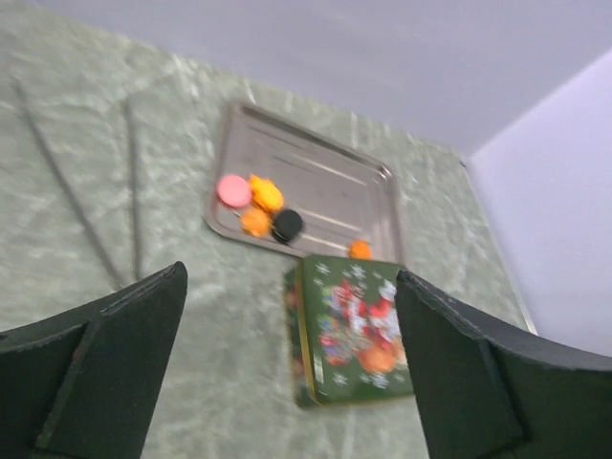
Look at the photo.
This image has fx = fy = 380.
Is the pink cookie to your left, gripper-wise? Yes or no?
yes
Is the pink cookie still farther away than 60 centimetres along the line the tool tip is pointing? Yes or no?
no
